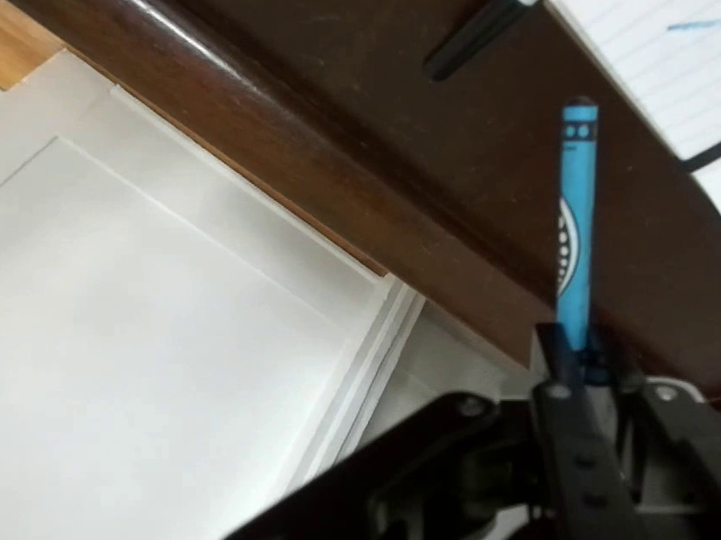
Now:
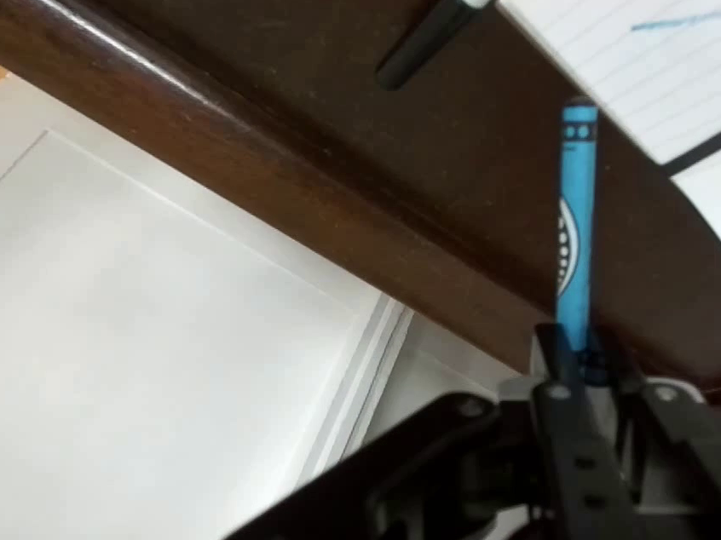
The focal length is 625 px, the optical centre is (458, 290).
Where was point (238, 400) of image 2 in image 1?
[226, 414]
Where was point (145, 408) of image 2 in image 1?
[132, 416]
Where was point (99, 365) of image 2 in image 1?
[89, 370]
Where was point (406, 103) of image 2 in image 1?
[445, 98]
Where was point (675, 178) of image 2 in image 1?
[696, 174]
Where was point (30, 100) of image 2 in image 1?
[43, 105]
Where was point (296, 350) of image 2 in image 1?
[287, 367]
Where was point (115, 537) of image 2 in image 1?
out of view
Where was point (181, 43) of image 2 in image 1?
[236, 33]
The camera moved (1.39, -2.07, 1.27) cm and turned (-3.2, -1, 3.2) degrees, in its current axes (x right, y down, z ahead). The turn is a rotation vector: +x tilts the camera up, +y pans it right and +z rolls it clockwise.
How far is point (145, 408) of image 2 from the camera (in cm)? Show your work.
Same point in image 1: (132, 416)
Lens distortion: small
With the camera's turn undone = (132, 416) rotated by (3.2, 1, -3.2) degrees = (155, 396)
Shift in y = 396 - 408 = -12 px
Pixels from centre = 396 - 290 = 106 px
Depth = (focal length * move down - pixels from centre * move ahead) / shift = (625 * (-2.07) - 106 * 1.27) / (-12) = (-1293.75 - 134.62) / (-12) = -1428.37 / (-12) = 119.0 cm
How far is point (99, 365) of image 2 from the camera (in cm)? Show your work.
Same point in image 1: (89, 370)
Lens distortion: small
With the camera's turn undone = (89, 370) rotated by (3.2, 1, -3.2) degrees = (110, 354)
Shift in x = 110 - 99 = 11 px
Pixels from centre = 110 - 458 = -348 px
Depth = (focal length * move right - pixels from centre * move ahead) / shift = (625 * 1.39 - (-348) * 1.27) / 11 = (868.75 - (-441.96)) / 11 = 1310.71 / 11 = 119.2 cm
